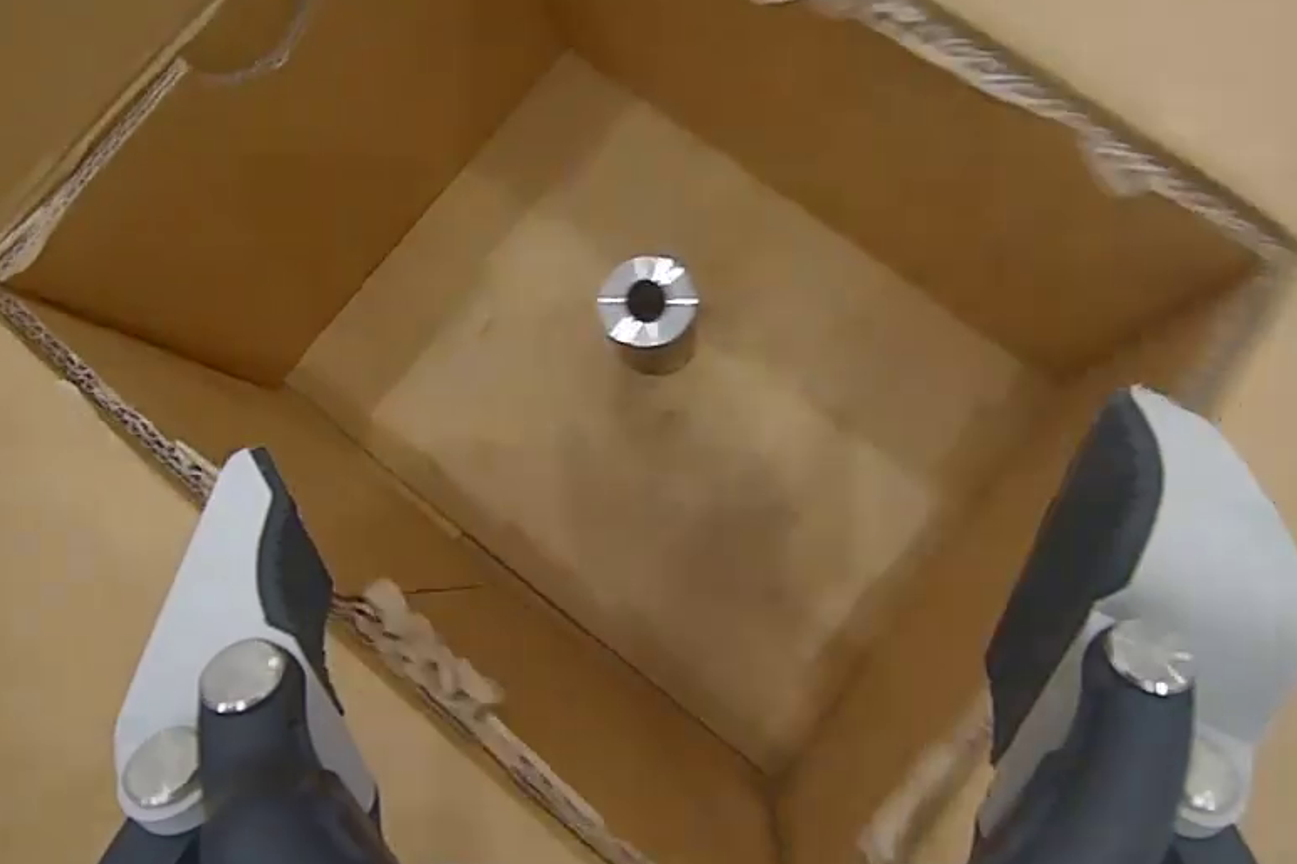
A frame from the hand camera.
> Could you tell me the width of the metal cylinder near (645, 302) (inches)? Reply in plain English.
Width-wise, the metal cylinder near (645, 302) comes in at 1.6 inches.
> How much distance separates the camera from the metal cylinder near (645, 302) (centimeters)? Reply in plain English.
The camera is separated from the metal cylinder near (645, 302) by 33.6 centimeters.
